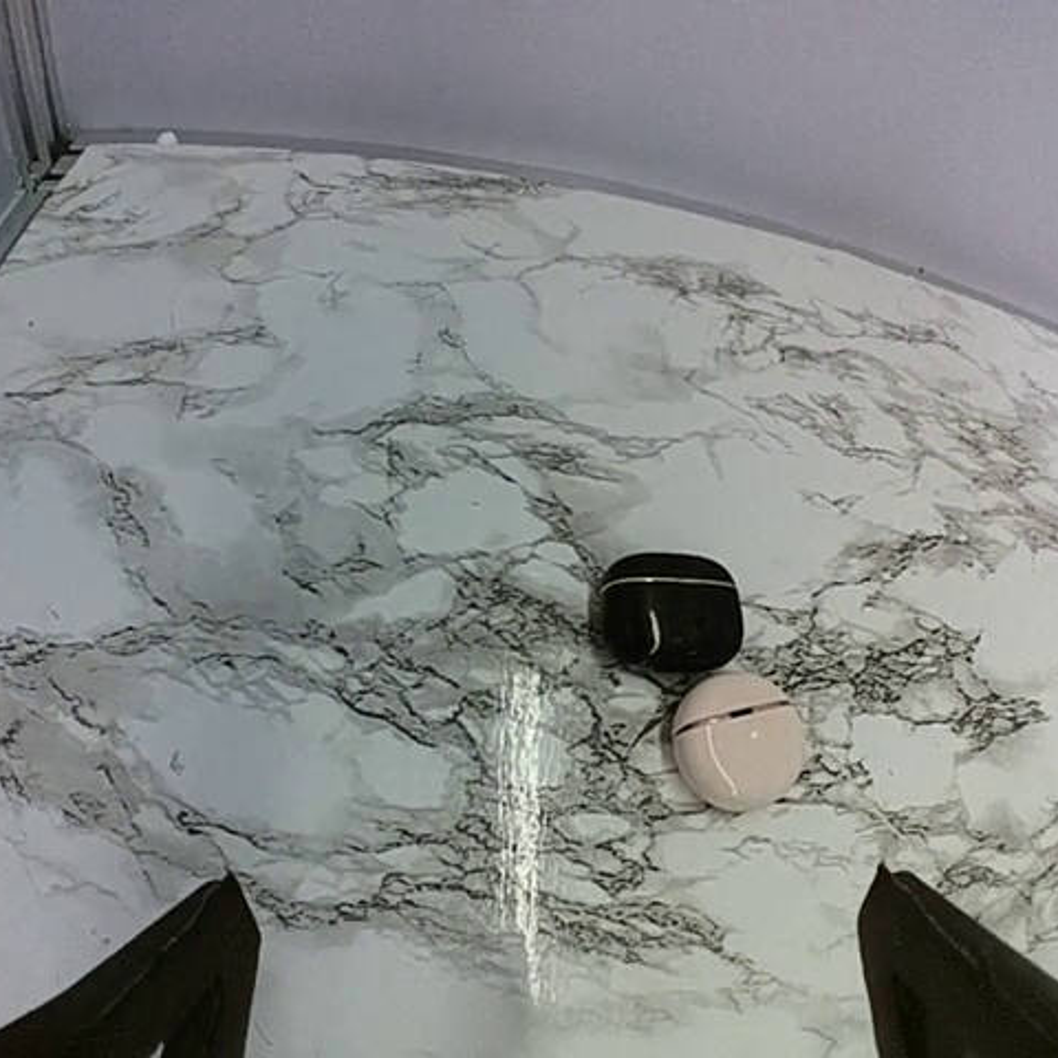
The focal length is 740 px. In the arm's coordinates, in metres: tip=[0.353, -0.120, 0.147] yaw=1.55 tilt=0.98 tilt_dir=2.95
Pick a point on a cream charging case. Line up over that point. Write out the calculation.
Cream charging case: pixel (741, 737)
Where the gripper would land: (456, 932)
Error right in the picture ~ 0.094 m
Error up in the picture ~ 0.064 m
Picture right, in the arm's axes = (cos(yaw), sin(yaw)) = (cos(1.55), sin(1.55)) = (0.021, 1.000)
Picture up, in the arm's axes = (-sin(yaw), cos(yaw)) = (-1.000, 0.021)
Move = error right * picture right + error up * picture up = 0.094 * (0.021, 1.000) + 0.064 * (-1.000, 0.021) = (-0.062, 0.095) m
New position = tip + move = (0.353, -0.120) + (-0.062, 0.095) = (0.291, -0.025) m
Length of the move = sqrt((-0.062)**2 + 0.095**2) = 0.113 m
Lined up already (within 0.02 m)? 0.113 >= 0.02, so no
